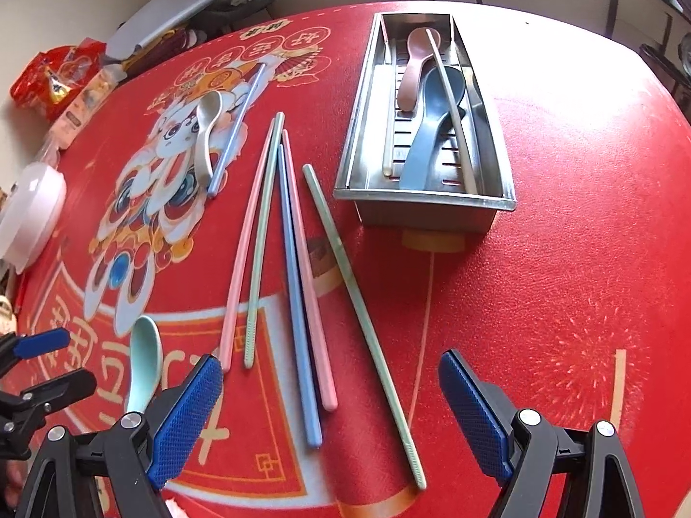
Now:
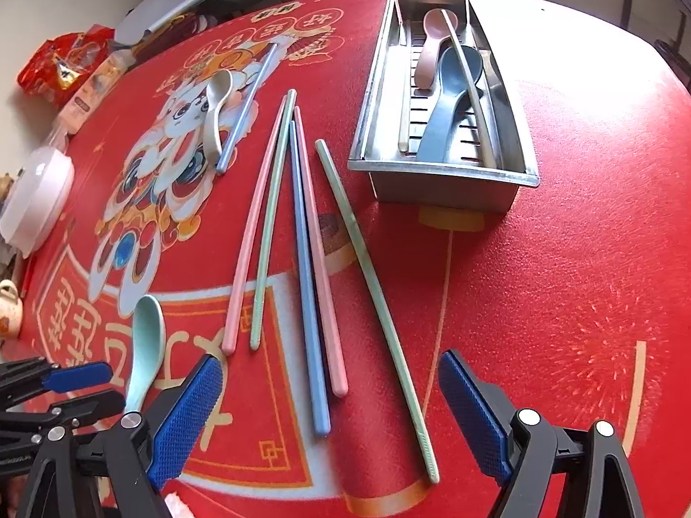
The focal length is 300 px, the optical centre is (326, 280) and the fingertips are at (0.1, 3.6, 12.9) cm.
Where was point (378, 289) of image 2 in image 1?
[363, 310]
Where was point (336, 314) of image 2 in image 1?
[325, 334]
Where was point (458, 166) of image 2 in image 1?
[438, 193]
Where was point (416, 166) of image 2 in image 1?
[399, 194]
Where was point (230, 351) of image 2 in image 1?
[226, 370]
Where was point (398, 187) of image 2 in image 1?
[382, 214]
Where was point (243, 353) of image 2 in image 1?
[238, 371]
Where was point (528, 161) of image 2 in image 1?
[505, 184]
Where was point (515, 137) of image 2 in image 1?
[494, 159]
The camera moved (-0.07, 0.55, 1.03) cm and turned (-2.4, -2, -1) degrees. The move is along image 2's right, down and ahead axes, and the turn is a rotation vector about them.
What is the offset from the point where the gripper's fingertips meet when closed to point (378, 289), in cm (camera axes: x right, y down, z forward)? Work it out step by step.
Match in image 1: (363, 310)
Lens distortion: small
With the camera's turn undone = (363, 310) rotated by (2.4, 2, 1) degrees = (373, 298)
Parallax in y = 298 - 289 = 9 px, too small to triangulate
Depth by eye ≈ 15.7 cm
Right of the camera = (x - centre x) × depth / focal length = (378 - 326) × 15.7 / 300 = 2.7 cm
Down from the camera = (y - centre y) × depth / focal length = (289 - 280) × 15.7 / 300 = 0.5 cm
From the fingertips = (right, down, depth) - fingertips = (2.7, 0.5, 15.7) - (0.1, 3.6, 12.9) = (2.6, -3.1, 2.8) cm
Would the fingertips close on that exact spot? no
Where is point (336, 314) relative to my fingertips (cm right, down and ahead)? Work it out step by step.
Match in image 1: (325, 334)
Lens distortion: small
With the camera's turn undone = (325, 334) rotated by (2.4, 2, 1) degrees = (335, 321)
Parallax in y = 321 - 314 = 7 px, too small to triangulate
Depth by eye ≈ 16.3 cm
Right of the camera = (x - centre x) × depth / focal length = (336 - 326) × 16.3 / 300 = 0.5 cm
Down from the camera = (y - centre y) × depth / focal length = (314 - 280) × 16.3 / 300 = 1.8 cm
From the fingertips = (right, down, depth) - fingertips = (0.5, 1.8, 16.3) - (0.1, 3.6, 12.9) = (0.4, -1.8, 3.4) cm
Would the fingertips close on that exact spot? no
